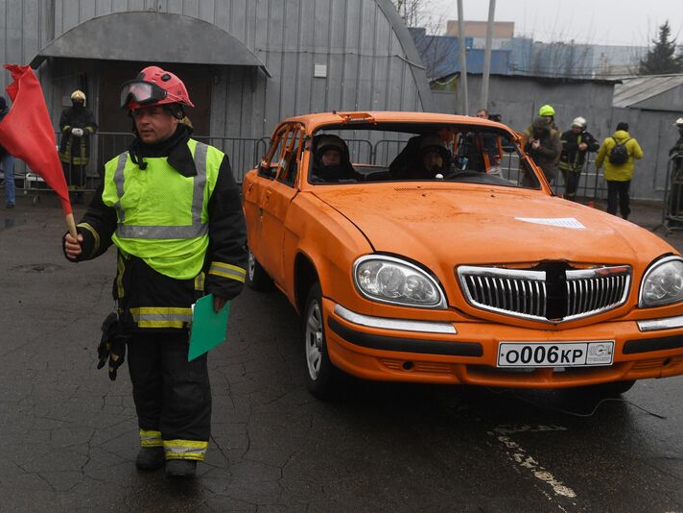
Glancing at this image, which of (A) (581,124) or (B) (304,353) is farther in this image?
(A) (581,124)

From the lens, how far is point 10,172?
43.0 ft

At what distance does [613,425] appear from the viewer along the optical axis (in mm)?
4450

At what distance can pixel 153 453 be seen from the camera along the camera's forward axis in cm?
371

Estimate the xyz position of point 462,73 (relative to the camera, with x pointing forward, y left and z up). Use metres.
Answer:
(16.21, -2.34, 3.53)

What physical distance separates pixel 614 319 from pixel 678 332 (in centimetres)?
36

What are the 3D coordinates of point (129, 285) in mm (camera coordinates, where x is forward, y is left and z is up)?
(3540, 894, -123)

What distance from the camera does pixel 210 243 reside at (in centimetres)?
363

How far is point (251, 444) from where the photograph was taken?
13.2ft

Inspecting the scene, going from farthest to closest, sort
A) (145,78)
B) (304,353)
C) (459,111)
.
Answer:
(459,111) → (304,353) → (145,78)

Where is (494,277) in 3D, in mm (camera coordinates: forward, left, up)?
(3946, -719, -97)

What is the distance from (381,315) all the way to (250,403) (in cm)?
110

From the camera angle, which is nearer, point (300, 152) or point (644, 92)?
point (300, 152)

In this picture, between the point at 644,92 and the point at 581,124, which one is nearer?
the point at 581,124

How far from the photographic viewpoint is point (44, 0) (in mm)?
15333

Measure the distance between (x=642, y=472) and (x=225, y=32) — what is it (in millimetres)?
12760

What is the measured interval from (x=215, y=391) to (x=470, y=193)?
6.74ft

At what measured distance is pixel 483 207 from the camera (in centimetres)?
489

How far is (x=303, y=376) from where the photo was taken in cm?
515

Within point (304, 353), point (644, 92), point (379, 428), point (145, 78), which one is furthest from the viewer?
point (644, 92)

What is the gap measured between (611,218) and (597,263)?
968 mm

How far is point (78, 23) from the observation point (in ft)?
50.8

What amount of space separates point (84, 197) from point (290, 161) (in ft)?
32.4
